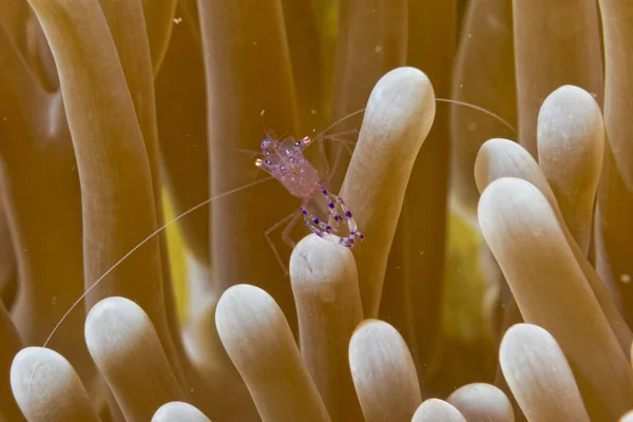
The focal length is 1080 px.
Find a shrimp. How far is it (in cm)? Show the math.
Position in the image: (292, 184)
Opposite edges: (42, 345), (488, 111)
Size in the image = √((488 − 42)² + (345 − 111)²) = 504 px
Physical size ≈ 6.3 cm
Depth = focal length × physical size / size in the image = 1080 × 6.3 / 504 = 13.5 cm
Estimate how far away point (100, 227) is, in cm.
11.8
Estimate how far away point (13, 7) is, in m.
0.14
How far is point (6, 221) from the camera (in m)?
0.13
